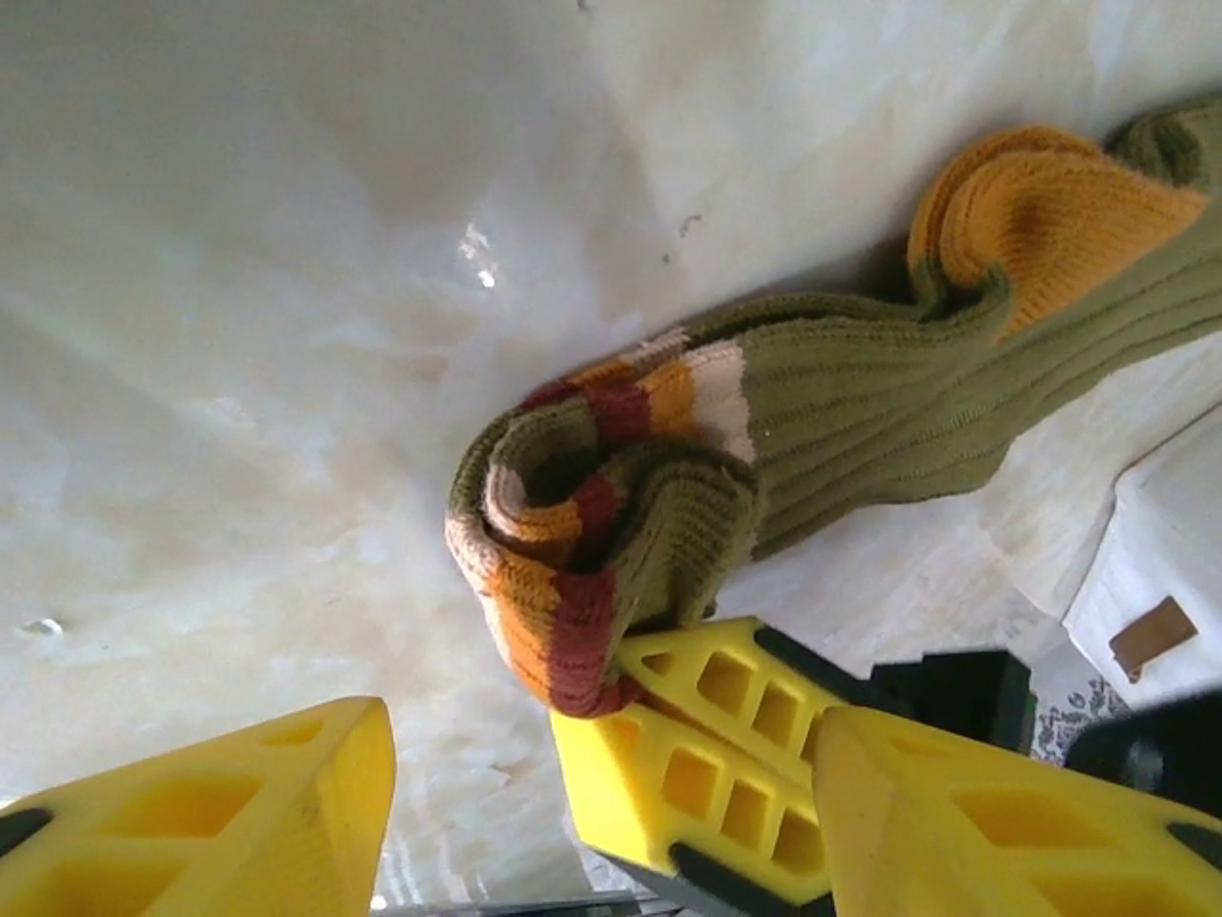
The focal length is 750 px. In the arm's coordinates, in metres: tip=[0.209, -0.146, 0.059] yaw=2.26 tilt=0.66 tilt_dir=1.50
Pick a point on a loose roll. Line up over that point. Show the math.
Loose roll: at (575, 518)
Going straight down, the gripper lands at: (521, 588)
Error right in the image ≈ 0.011 m
Error up in the image ≈ 0.007 m
Image right, in the arm's axes = (cos(yaw), sin(yaw)) = (cos(2.26), sin(2.26)) = (-0.636, 0.772)
Image up, in the arm's axes = (-sin(yaw), cos(yaw)) = (-0.772, -0.636)
Move = error right × image right + error up × image up = 0.011 × (-0.636, 0.772) + 0.007 × (-0.772, -0.636) = (-0.012, 0.004) m
New position = tip + move = (0.209, -0.146) + (-0.012, 0.004) = (0.197, -0.142) m
Length of the move = √((-0.012)² + 0.004²) = 0.013 m
Lined up before moving (within 0.02 m)? 0.013 < 0.02, so yes
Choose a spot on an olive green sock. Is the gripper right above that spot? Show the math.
Olive green sock: at (860, 383)
Going straight down, the gripper lands at: (521, 588)
Error right in the image ≈ 0.073 m
Error up in the image ≈ -0.003 m
Image right, in the arm's axes = (cos(yaw), sin(yaw)) = (cos(2.26), sin(2.26)) = (-0.636, 0.772)
Image up, in the arm's axes = (-sin(yaw), cos(yaw)) = (-0.772, -0.636)
Move = error right × image right + error up × image up = 0.073 × (-0.636, 0.772) + (-0.003) × (-0.772, -0.636) = (-0.044, 0.058) m
New position = tip + move = (0.209, -0.146) + (-0.044, 0.058) = (0.165, -0.088) m
Length of the move = √((-0.044)² + 0.058²) = 0.073 m
Lined up (within 0.02 m)? 0.073 ≥ 0.02, so no
